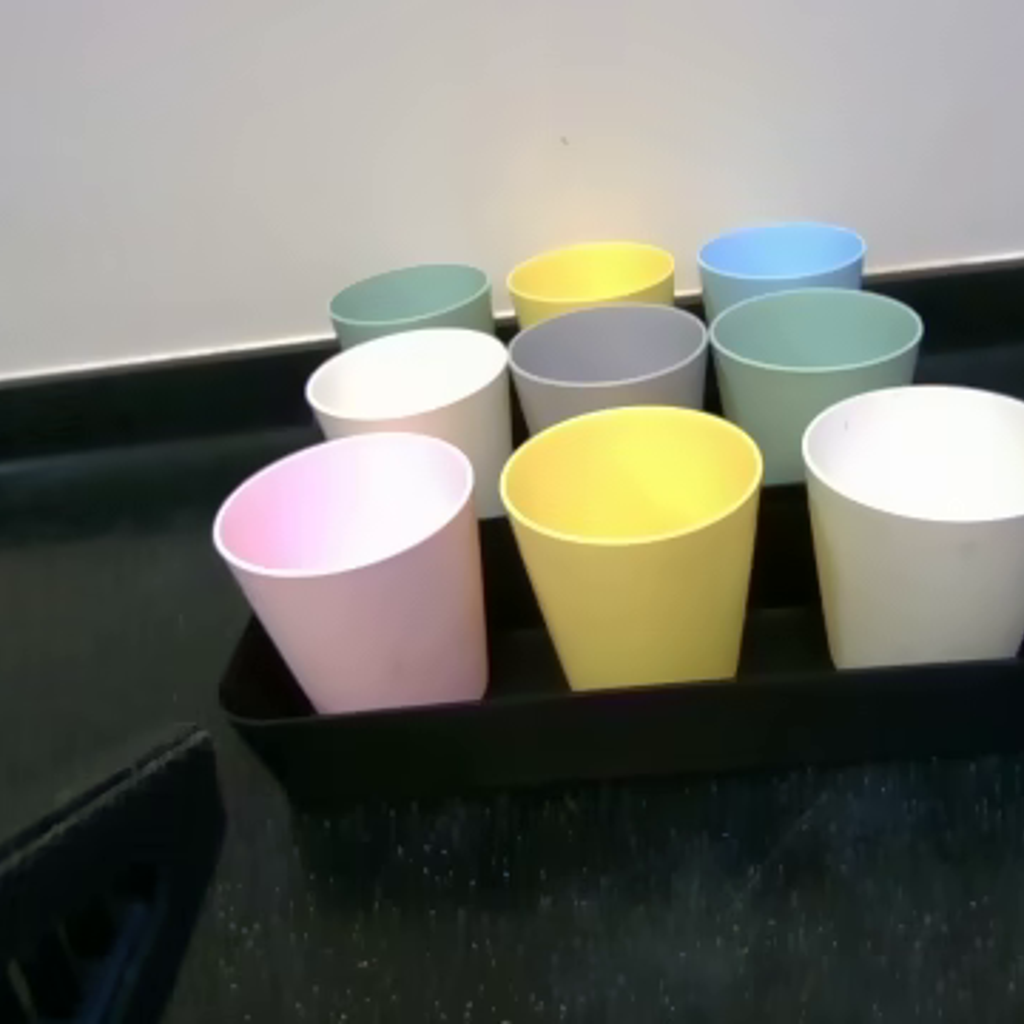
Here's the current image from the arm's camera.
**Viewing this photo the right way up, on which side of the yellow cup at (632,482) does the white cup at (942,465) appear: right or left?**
Right

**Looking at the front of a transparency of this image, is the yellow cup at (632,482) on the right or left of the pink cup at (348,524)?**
Right

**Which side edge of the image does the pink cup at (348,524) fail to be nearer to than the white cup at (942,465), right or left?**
Right

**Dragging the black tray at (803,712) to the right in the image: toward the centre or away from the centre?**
Away from the centre

